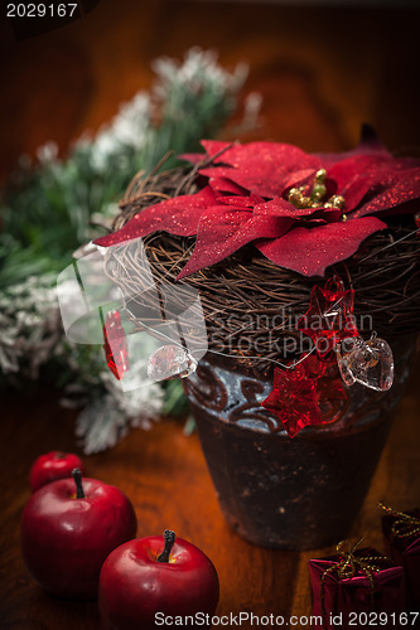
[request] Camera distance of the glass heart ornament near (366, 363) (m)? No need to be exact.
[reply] It's about 0.48 m away.
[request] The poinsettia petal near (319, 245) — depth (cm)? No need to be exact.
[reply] 47 cm from the camera.
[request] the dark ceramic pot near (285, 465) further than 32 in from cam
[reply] no
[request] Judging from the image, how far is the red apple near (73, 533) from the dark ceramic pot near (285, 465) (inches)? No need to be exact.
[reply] Best guess: 4 in.
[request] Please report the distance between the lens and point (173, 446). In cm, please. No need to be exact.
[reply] Depth: 68 cm.
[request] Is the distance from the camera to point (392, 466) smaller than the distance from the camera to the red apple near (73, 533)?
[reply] no
